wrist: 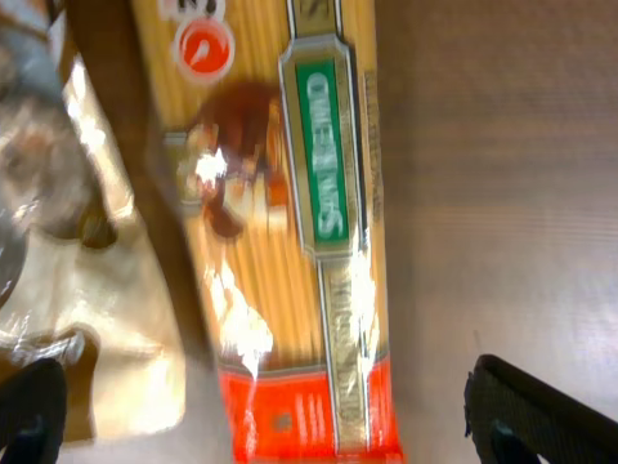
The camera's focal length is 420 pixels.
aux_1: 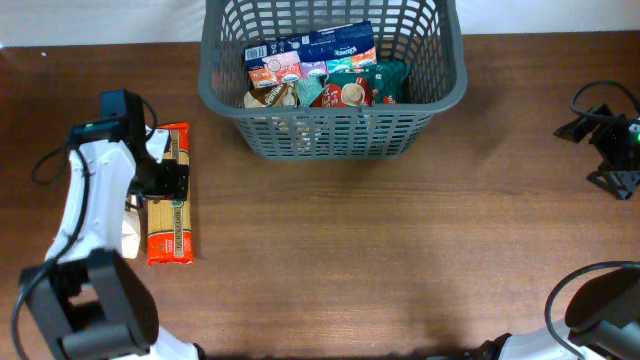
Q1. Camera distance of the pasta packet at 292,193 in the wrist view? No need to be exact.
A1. approx. 0.16 m

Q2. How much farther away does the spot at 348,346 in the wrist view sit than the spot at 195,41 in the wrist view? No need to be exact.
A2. approx. 0.04 m

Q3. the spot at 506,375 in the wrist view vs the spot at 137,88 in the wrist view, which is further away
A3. the spot at 137,88 in the wrist view

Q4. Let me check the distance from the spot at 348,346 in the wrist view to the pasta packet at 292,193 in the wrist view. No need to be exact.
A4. approx. 0.07 m

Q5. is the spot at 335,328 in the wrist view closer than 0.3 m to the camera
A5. yes

